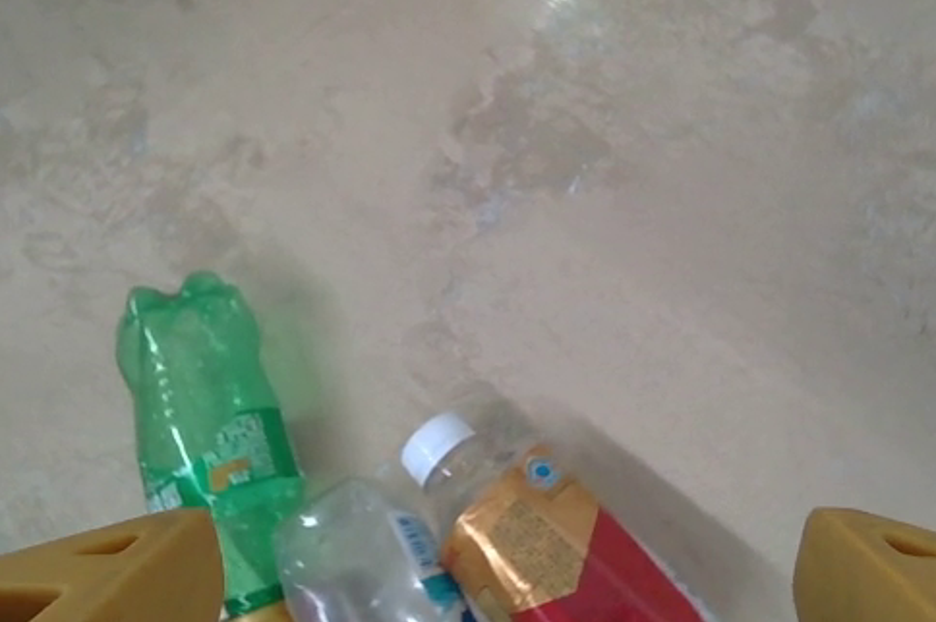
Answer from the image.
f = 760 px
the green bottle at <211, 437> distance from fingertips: 24.7 cm
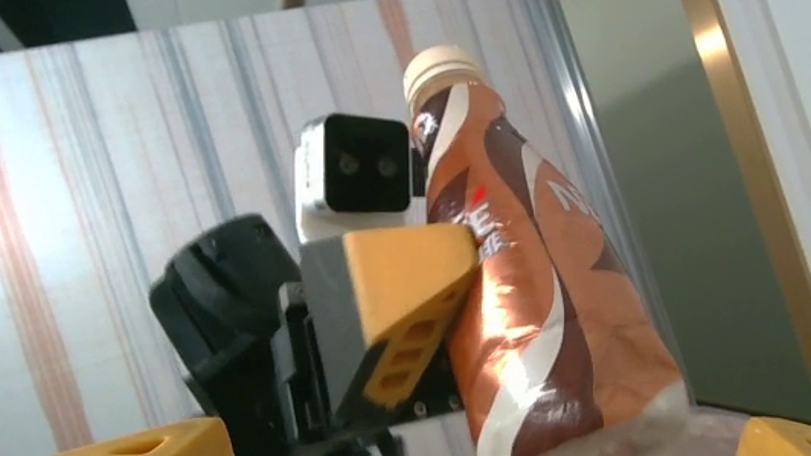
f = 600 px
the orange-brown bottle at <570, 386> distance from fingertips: 4.5 cm
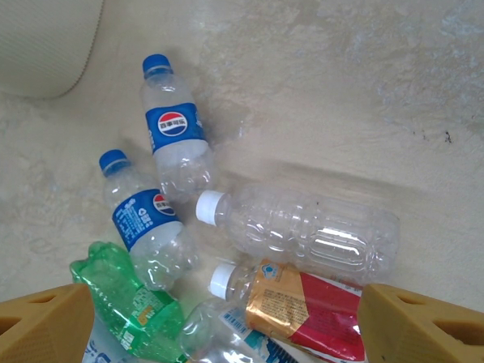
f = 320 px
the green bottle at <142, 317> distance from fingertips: 22.2 cm
